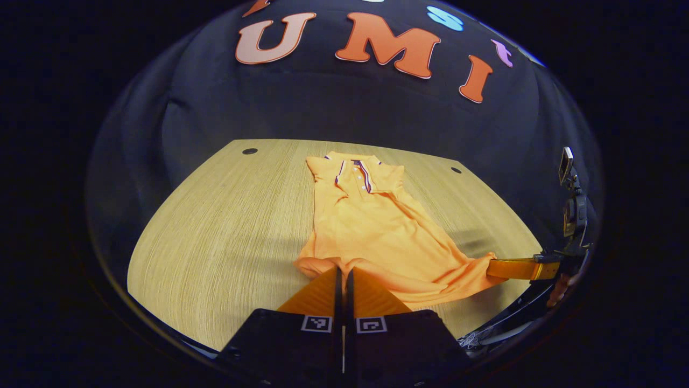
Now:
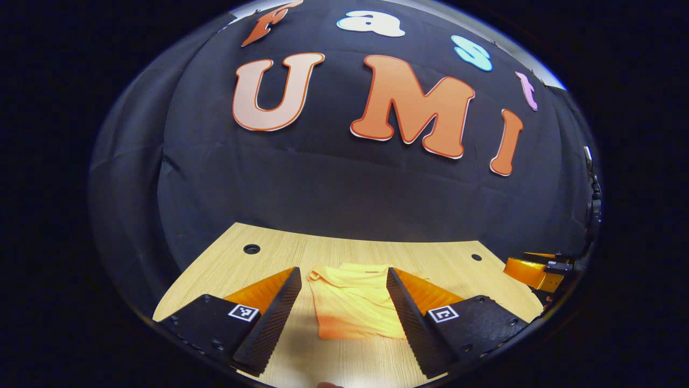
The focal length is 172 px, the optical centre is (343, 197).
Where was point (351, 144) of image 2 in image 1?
[336, 65]
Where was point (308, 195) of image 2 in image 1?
[300, 105]
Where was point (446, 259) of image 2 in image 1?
[424, 163]
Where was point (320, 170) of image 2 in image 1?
[310, 84]
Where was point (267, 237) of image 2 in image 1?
[263, 143]
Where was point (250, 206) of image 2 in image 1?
[249, 122]
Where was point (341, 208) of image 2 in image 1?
[328, 114]
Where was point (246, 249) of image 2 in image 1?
[245, 151]
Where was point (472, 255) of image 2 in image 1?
[452, 168]
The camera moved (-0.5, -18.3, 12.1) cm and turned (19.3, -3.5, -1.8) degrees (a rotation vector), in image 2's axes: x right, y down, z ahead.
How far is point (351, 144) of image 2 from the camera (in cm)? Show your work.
In image 1: (336, 65)
Lens distortion: too large to triangulate
Depth by eye ≈ 46.5 cm
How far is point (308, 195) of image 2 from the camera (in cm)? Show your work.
In image 1: (300, 105)
Lens distortion: too large to triangulate
Depth by eye ≈ 53.4 cm
